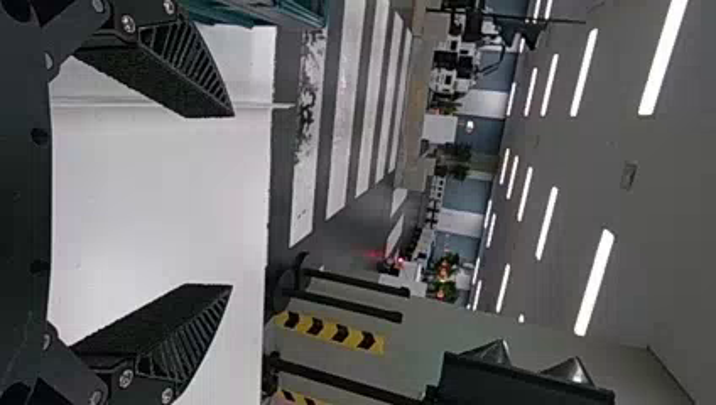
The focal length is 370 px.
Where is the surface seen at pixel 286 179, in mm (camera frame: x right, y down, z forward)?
(-480, -141, 2450)

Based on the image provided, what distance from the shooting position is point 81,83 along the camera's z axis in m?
0.32

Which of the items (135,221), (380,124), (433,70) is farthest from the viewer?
(433,70)

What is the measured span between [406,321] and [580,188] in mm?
3416

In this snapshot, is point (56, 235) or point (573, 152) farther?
point (573, 152)

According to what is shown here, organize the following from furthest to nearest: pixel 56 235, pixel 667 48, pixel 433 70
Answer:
pixel 433 70 → pixel 667 48 → pixel 56 235

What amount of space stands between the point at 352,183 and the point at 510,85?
408.79 inches

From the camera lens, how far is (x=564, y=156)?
5.74 meters

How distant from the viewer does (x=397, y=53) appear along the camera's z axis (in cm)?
503.4

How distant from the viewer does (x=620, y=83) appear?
4.06 metres

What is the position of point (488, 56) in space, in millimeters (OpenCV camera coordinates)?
(4475, -4956, 12491)

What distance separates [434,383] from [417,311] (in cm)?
64.5

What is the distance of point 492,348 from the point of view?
71.43 inches

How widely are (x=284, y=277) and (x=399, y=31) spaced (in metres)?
3.85

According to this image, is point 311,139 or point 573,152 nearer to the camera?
point 311,139

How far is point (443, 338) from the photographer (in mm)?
2639

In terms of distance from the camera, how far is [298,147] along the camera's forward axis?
253.4 cm

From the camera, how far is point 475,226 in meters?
13.10

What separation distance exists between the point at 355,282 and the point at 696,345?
2.23m

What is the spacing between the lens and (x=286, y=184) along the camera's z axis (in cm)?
246.3

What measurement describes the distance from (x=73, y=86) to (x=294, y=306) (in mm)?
2613

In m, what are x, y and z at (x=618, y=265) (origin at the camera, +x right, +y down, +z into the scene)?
(2.412, 0.603, 3.360)

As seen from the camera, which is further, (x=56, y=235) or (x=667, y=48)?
(x=667, y=48)
